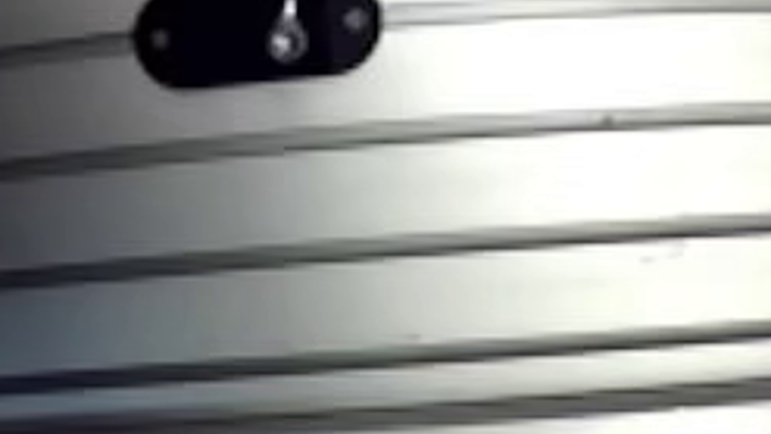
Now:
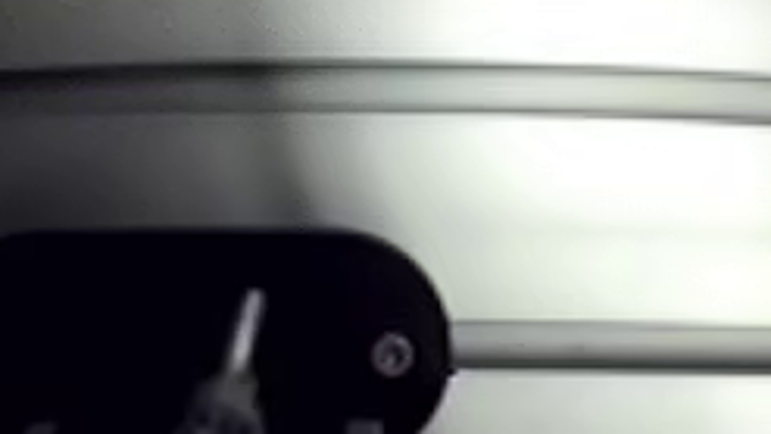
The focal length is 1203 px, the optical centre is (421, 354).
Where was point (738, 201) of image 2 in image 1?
out of view
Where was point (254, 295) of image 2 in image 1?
out of view
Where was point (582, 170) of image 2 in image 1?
out of view
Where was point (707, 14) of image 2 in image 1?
out of view
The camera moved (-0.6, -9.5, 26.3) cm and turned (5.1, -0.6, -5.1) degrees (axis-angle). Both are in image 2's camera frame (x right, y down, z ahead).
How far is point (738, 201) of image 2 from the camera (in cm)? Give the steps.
Same point in image 1: out of view, so can't triangulate
Estimated depth ≈ 22.8 cm
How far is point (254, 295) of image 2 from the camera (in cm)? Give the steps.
Same point in image 1: out of view, so can't triangulate
Estimated depth ≈ 22.1 cm
